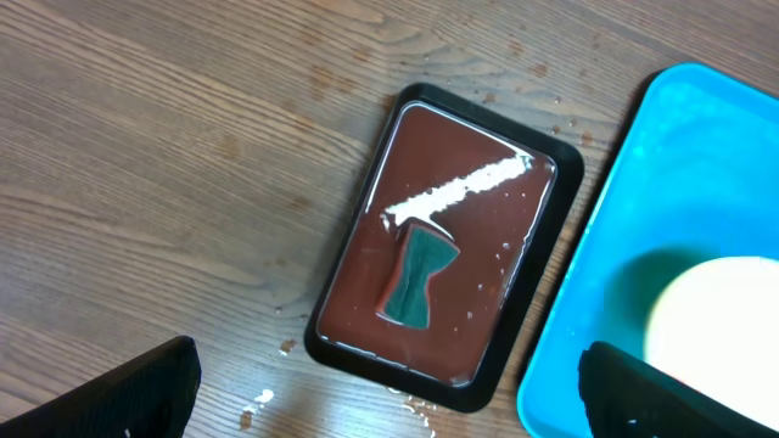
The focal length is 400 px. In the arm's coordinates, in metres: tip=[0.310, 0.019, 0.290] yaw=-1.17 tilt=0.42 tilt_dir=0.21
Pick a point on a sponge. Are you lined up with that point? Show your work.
Sponge: at (429, 253)
Going straight down, the gripper lands at: (364, 241)
Gap right in the image ≈ 0.064 m
Gap up in the image ≈ -0.012 m
Image right, in the arm's axes = (cos(yaw), sin(yaw)) = (cos(-1.17), sin(-1.17)) = (0.390, -0.921)
Image up, in the arm's axes = (-sin(yaw), cos(yaw)) = (0.921, 0.390)
Move = gap right · image right + gap up · image up = 0.064 · (0.390, -0.921) + (-0.012) · (0.921, 0.390) = (0.014, -0.064) m
Target = tip + move = (0.310, 0.019) + (0.014, -0.064) = (0.324, -0.045) m
Length of the move = √(0.014² + (-0.064)²) = 0.066 m
Lined up (within 0.02 m)? 0.066 ≥ 0.02, so no
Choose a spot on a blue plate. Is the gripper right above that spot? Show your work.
Blue plate: at (685, 212)
Going straight down, the gripper lands at: (364, 241)
Gap right in the image ≈ 0.337 m
Gap up in the image ≈ 0.032 m
Image right, in the arm's axes = (cos(yaw), sin(yaw)) = (cos(-1.17), sin(-1.17)) = (0.390, -0.921)
Image up, in the arm's axes = (-sin(yaw), cos(yaw)) = (0.921, 0.390)
Move = gap right · image right + gap up · image up = 0.337 · (0.390, -0.921) + 0.032 · (0.921, 0.390) = (0.161, -0.298) m
Target = tip + move = (0.310, 0.019) + (0.161, -0.298) = (0.471, -0.279) m
Length of the move = √(0.161² + (-0.298)²) = 0.339 m
Lined up (within 0.02 m)? 0.339 ≥ 0.02, so no
